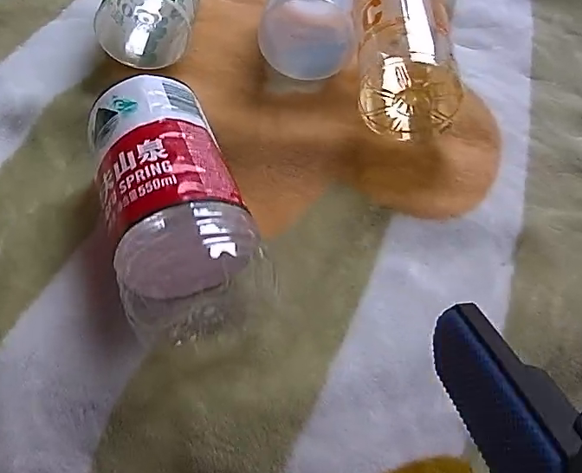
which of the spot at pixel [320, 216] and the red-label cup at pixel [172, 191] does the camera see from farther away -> spot at pixel [320, 216]
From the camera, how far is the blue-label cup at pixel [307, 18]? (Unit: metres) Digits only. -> 0.301
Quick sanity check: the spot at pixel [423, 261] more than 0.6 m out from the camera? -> No.
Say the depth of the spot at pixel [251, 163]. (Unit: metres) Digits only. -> 0.291
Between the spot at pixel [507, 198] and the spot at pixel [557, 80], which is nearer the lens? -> spot at pixel [507, 198]
